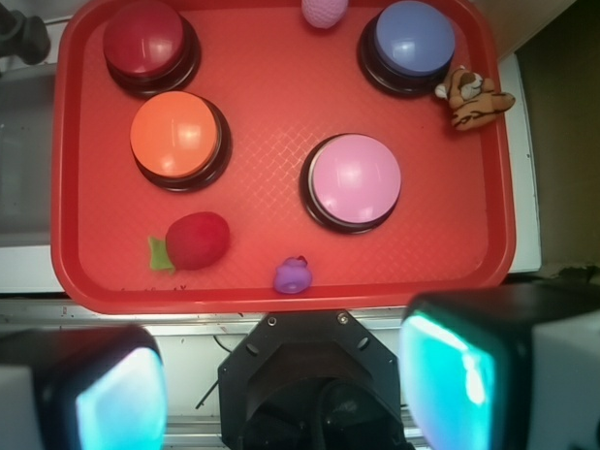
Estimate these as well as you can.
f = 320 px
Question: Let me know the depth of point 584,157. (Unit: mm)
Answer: 258 millimeters

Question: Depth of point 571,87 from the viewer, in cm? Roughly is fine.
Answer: 26 centimeters

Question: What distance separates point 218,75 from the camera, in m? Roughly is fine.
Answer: 0.28 meters

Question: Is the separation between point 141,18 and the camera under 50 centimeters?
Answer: Yes

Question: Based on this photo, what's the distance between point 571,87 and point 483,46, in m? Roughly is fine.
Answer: 0.09 meters

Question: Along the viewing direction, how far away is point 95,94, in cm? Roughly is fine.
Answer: 27 centimeters

